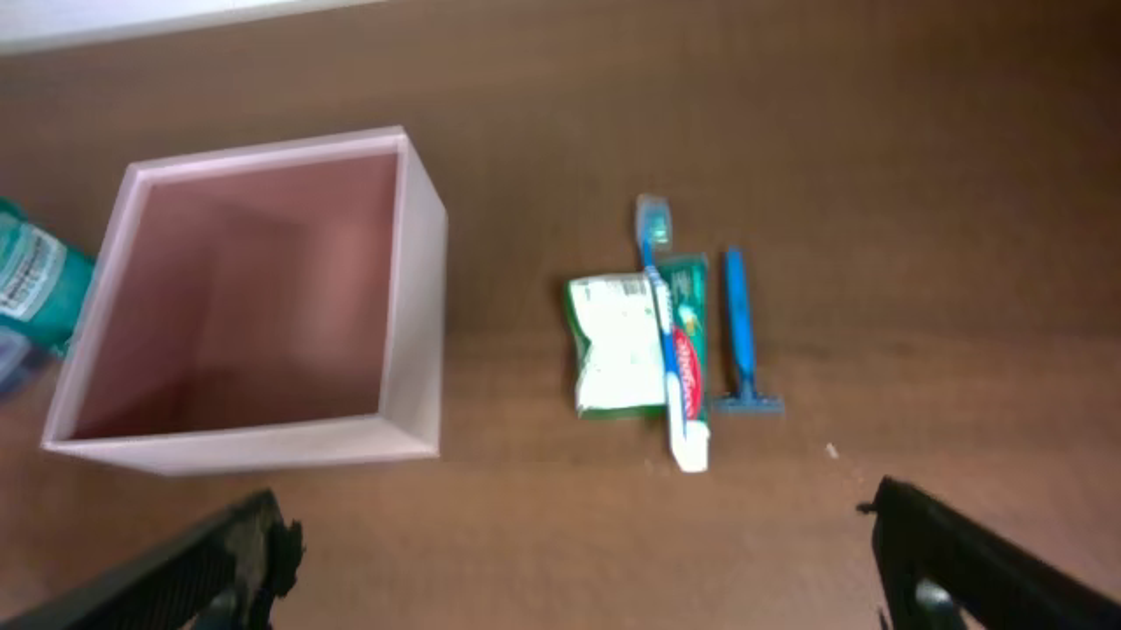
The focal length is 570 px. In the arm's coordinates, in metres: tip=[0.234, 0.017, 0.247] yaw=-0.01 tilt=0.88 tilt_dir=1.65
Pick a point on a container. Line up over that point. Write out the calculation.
Container: pixel (254, 359)
Where the gripper would land: (608, 567)
Gap right in the picture: about -0.252 m
Gap up in the picture: about 0.137 m
Picture right, in the arm's axes = (cos(yaw), sin(yaw)) = (cos(-0.01), sin(-0.01)) = (1.000, -0.010)
Picture up, in the arm's axes = (-sin(yaw), cos(yaw)) = (0.010, 1.000)
Move = gap right * picture right + gap up * picture up = -0.252 * (1.000, -0.010) + 0.137 * (0.010, 1.000) = (-0.251, 0.140) m
Target = tip + move = (0.234, 0.017) + (-0.251, 0.140) = (-0.017, 0.157) m
Distance to move = sqrt((-0.251)^2 + 0.140^2) = 0.287 m
Lined up already (within 0.02 m)? 0.287 >= 0.02, so no
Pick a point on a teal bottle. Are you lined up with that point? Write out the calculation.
Teal bottle: pixel (44, 270)
Where the gripper would land: (608, 567)
Gap right in the picture: about -0.365 m
Gap up in the picture: about 0.176 m
Picture right, in the arm's axes = (cos(yaw), sin(yaw)) = (cos(-0.01), sin(-0.01)) = (1.000, -0.010)
Picture up, in the arm's axes = (-sin(yaw), cos(yaw)) = (0.010, 1.000)
Move = gap right * picture right + gap up * picture up = -0.365 * (1.000, -0.010) + 0.176 * (0.010, 1.000) = (-0.363, 0.180) m
Target = tip + move = (0.234, 0.017) + (-0.363, 0.180) = (-0.129, 0.197) m
Distance to move = sqrt((-0.363)^2 + 0.180^2) = 0.405 m
Lined up (within 0.02 m)? 0.405 >= 0.02, so no
